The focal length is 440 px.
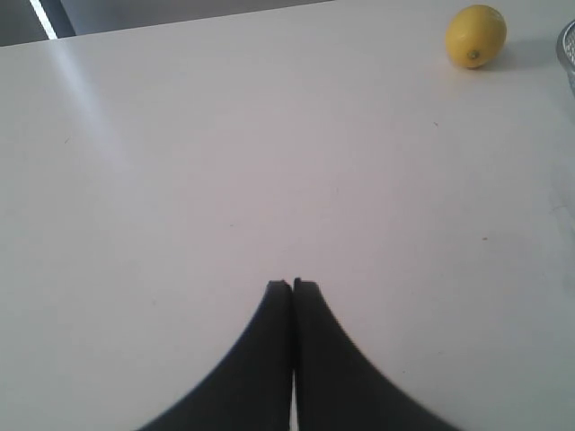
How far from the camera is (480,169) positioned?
345 mm

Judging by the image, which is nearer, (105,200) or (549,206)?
(549,206)

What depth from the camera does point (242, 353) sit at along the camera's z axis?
81 mm

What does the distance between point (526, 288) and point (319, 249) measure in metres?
0.127

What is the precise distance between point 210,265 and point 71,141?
0.822ft

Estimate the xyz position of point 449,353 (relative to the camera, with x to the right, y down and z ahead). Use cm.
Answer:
(8.7, 8.4, 23.8)

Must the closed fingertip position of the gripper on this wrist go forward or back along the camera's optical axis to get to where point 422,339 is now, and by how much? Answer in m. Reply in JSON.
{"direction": "forward", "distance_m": 0.126}

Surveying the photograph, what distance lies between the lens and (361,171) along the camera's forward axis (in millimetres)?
362

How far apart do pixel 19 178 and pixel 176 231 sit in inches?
7.44

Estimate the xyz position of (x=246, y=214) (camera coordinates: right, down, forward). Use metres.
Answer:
(-0.031, 0.014, 0.341)

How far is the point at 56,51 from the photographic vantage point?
2.220ft

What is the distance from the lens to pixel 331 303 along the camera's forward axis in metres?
0.269

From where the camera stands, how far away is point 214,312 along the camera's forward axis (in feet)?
0.905

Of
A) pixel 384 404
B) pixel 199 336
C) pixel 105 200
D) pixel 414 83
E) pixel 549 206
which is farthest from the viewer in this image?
pixel 414 83

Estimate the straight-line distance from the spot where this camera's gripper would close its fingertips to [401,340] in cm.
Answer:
14.9

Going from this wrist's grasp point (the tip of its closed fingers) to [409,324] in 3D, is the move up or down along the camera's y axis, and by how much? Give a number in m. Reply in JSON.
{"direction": "down", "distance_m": 0.042}

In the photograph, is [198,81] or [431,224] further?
[198,81]

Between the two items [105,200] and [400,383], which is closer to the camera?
[400,383]

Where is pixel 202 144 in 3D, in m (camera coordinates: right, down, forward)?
(-0.080, -0.050, 0.425)

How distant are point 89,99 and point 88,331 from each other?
0.343 meters

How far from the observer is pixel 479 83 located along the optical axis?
1.442 ft

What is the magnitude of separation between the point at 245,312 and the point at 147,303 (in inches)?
2.63

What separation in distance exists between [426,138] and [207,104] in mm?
237

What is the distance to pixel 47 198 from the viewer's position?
0.387 m

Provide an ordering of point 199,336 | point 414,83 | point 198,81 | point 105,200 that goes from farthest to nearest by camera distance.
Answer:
1. point 198,81
2. point 414,83
3. point 105,200
4. point 199,336

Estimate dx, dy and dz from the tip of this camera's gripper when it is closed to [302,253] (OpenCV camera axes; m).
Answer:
(0.009, 0.008, 0.184)

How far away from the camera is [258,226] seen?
329 millimetres
